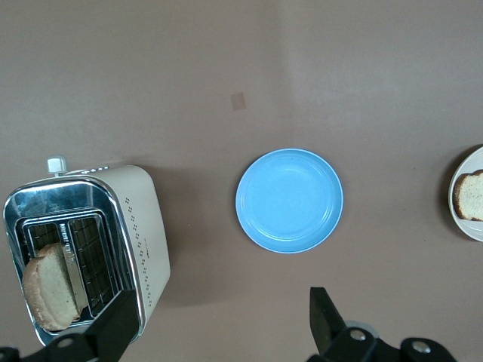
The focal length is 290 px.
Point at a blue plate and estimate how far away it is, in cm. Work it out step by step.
Location: (289, 194)
Edges: (235, 200), (343, 200)
Apparent size = 343 - 235 = 108 px
Physical size ≈ 19.9 cm
Depth = focal length · physical size / apparent size = 290 · 19.9 / 108 = 53.4 cm
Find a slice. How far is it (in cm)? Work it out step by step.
Location: (469, 186)
Edges: (467, 173), (467, 219)
Apparent size = 219 - 173 = 46 px
Physical size ≈ 8.9 cm
Depth = focal length · physical size / apparent size = 290 · 8.9 / 46 = 56.1 cm
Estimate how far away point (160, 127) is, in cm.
53.4
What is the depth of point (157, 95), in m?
0.526
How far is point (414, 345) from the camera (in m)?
0.096
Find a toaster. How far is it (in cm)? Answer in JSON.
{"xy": [101, 211], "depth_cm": 37.0}
